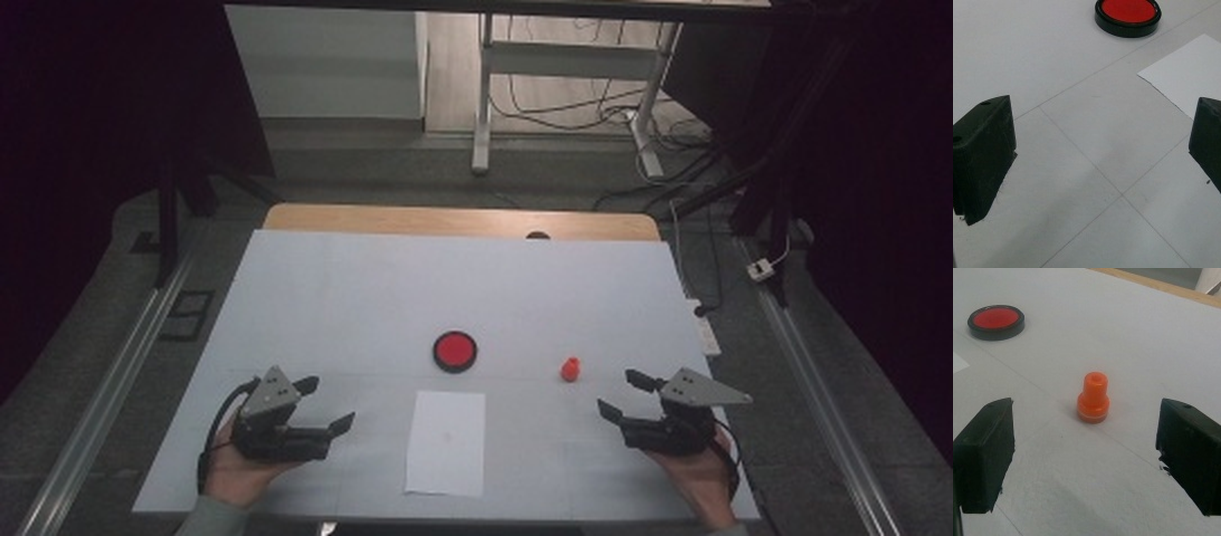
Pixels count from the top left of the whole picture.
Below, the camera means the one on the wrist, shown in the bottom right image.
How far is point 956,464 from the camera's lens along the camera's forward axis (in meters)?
0.065

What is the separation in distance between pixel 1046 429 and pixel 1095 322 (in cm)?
18.7

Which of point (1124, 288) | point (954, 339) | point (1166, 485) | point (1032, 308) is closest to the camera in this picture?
point (1166, 485)

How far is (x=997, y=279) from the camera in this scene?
41.3 cm

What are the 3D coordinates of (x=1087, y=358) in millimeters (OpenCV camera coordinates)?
(0, -47, 264)

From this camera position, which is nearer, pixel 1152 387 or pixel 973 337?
pixel 1152 387

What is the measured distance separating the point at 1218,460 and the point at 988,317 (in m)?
0.298

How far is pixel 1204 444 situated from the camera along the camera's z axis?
7.5 cm

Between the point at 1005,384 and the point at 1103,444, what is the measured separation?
109 mm

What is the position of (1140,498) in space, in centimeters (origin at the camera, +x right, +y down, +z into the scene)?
(3.4, 6.3, 16.2)

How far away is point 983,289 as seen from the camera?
0.380 m

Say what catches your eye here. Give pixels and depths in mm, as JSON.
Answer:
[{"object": "stamp", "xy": [1093, 396], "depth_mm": 187}]

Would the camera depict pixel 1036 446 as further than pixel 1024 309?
No

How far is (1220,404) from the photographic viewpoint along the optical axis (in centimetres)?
23.1

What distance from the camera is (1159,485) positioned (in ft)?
0.557

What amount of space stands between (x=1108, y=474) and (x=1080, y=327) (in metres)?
0.203

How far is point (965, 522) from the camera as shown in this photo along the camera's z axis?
14.0cm

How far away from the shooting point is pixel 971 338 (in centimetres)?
27.8
